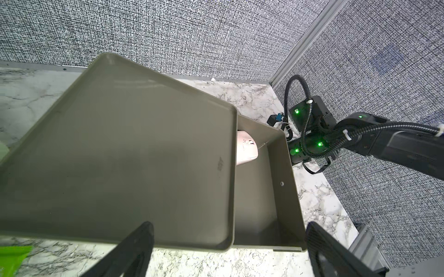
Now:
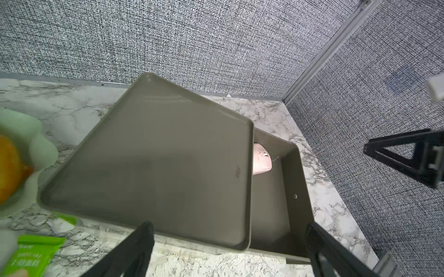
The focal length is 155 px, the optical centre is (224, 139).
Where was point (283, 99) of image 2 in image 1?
[270, 82]
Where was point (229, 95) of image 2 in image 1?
[213, 78]
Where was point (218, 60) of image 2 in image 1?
[199, 39]
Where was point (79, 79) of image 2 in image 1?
[34, 62]
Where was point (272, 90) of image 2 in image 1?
[259, 72]
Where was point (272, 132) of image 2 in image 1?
[259, 117]
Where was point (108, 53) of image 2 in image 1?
[66, 30]
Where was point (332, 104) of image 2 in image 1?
[319, 86]
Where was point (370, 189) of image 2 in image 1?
[353, 169]
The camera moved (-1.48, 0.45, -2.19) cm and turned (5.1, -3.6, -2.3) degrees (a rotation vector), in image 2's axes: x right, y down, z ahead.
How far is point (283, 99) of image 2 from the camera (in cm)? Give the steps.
Same point in image 1: (270, 82)
Lens distortion: small
With the camera's turn undone = (270, 82) rotated by (-5.1, 3.6, 2.3) degrees = (281, 98)
Disparity in x = 281 - 283 = -2 px, too small to triangulate
Depth by eye ≈ 87.1 cm
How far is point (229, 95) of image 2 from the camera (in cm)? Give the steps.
Same point in image 1: (213, 78)
Lens distortion: small
With the camera's turn undone = (213, 78) rotated by (-5.1, 3.6, 2.3) degrees = (225, 93)
Disparity in x = 225 - 229 = -4 px, too small to triangulate
Depth by eye ≈ 66.5 cm
